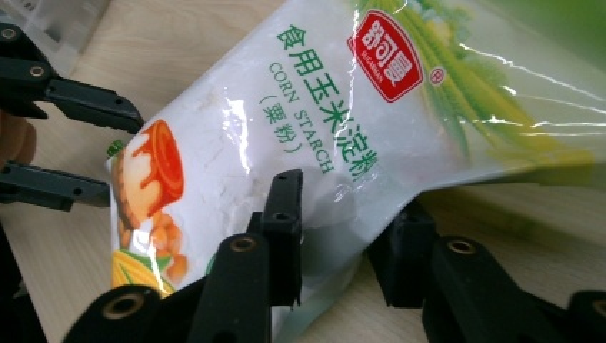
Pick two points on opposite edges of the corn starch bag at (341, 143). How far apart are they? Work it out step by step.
Actual size ~ 15.0 cm
Edges: (114, 255), (553, 40)
Size in pixels = sqrt((553 - 114)**2 + (255 - 40)**2) = 489 px
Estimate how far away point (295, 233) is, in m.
0.07
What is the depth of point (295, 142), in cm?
9.7
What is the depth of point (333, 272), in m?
0.09
